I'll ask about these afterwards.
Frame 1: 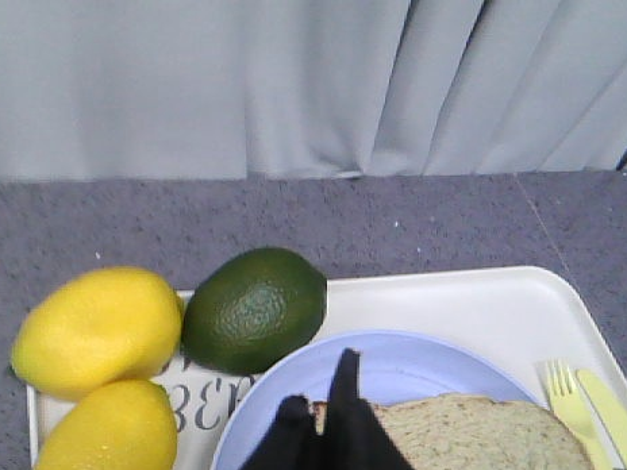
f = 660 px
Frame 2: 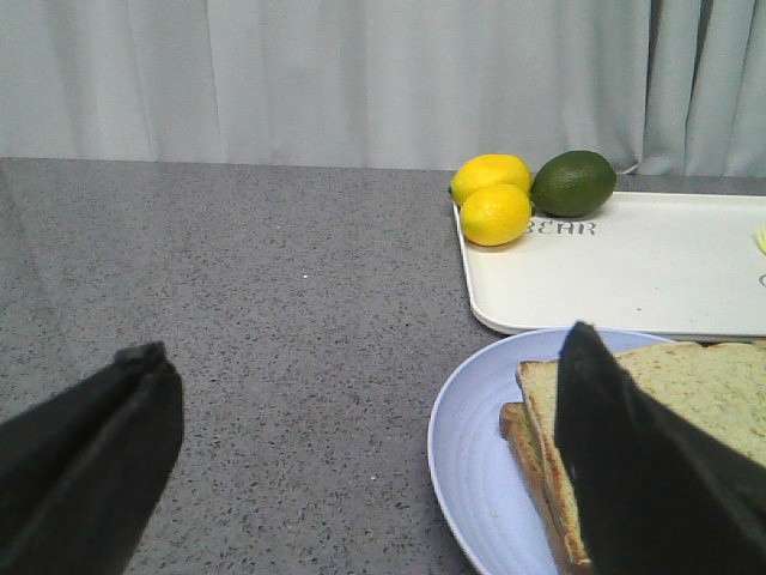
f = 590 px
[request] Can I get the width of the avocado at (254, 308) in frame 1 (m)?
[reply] 0.060m
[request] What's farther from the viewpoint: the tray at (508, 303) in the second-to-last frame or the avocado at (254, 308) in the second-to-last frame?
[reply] The tray
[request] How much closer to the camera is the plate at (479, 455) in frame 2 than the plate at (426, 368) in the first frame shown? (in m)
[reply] 0.096m
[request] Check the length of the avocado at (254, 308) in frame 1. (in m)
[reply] 0.088m
